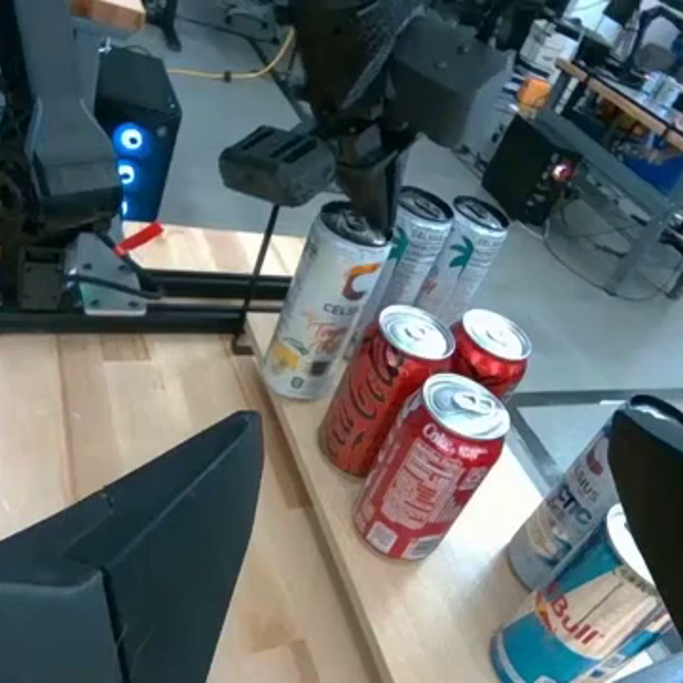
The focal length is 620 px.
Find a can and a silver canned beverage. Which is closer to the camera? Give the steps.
Can: at (441, 452), depth ≈ 35.5 cm
Silver canned beverage: at (575, 505), depth ≈ 39.7 cm
Compare the depths: 35.5 < 39.7
Answer: can
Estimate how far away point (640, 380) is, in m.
2.628
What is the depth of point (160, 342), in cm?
55.7
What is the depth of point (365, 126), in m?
0.333
